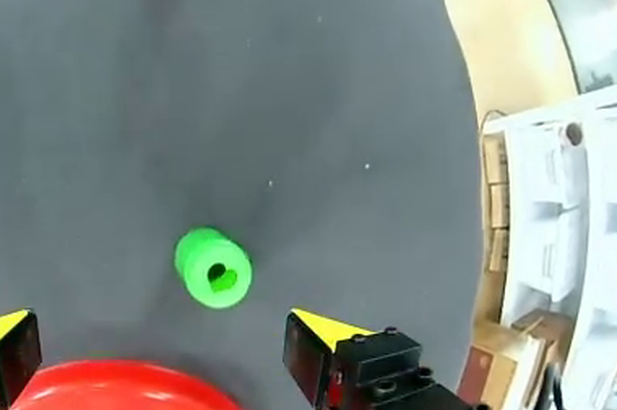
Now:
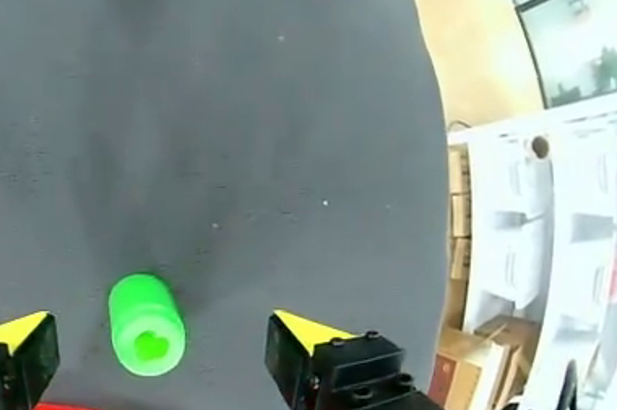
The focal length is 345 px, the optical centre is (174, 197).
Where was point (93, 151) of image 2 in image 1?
[157, 120]
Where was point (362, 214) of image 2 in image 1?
[399, 179]
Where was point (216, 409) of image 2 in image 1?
[269, 365]
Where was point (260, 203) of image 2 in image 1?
[307, 166]
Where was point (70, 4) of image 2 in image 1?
out of view
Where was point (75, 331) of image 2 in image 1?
[142, 285]
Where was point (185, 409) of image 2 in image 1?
[240, 364]
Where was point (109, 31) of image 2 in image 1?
[165, 17]
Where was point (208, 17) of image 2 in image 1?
[252, 3]
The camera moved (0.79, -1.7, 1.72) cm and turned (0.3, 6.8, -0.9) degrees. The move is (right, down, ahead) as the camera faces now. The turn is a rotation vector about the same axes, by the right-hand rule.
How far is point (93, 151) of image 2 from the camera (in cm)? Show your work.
Match in image 1: (157, 120)
Lens distortion: small
With the camera's turn undone = (157, 120) rotated by (-0.3, -6.8, 0.9) degrees = (117, 120)
Disparity in y = 120 - 151 = -31 px
Pixels from centre = 120 - 197 = -77 px
Depth = (focal length * move down - pixels from centre * move ahead) / disparity = (345 * (-1.7) - (-77) * 1.72) / (-31) = (-586.5 - (-132.44)) / (-31) = -454.06 / (-31) = 14.6 cm
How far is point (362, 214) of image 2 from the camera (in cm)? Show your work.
Match in image 1: (399, 179)
Lens distortion: too large to triangulate
Depth by eye ~ 16.6 cm
